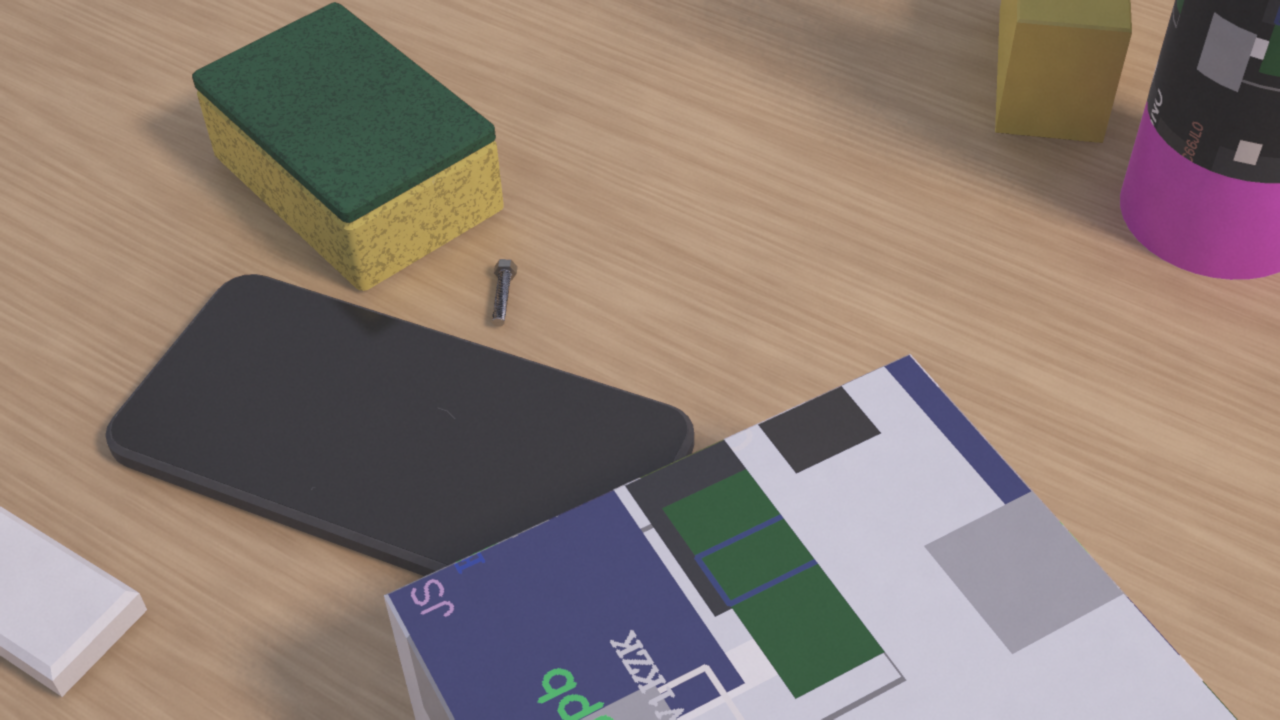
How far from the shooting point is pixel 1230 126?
448 mm

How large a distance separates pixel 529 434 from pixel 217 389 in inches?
3.61

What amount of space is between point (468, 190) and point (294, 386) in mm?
85

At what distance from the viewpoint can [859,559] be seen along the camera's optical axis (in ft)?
1.152

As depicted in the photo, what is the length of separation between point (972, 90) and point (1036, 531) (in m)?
0.235

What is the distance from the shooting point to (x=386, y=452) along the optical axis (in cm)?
44.0

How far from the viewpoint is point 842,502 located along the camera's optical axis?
361 millimetres

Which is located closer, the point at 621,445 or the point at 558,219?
the point at 621,445

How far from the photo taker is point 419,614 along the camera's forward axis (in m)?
0.344

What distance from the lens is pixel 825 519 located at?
0.358 m

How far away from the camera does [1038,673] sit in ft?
1.089

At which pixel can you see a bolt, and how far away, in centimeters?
(502,290), 48.4 centimeters

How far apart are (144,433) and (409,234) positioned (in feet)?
0.325

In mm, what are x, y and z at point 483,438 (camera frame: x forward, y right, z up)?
(443, -43, -22)

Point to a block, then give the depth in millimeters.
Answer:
(1060, 66), 509 millimeters

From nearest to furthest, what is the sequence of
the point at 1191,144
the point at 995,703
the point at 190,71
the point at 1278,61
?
the point at 995,703 < the point at 1278,61 < the point at 1191,144 < the point at 190,71

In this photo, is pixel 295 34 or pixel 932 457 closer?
pixel 932 457

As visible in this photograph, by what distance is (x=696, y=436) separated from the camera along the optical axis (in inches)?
17.80

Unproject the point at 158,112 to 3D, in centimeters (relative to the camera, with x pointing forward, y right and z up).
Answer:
(54.9, -16.6, 8.5)
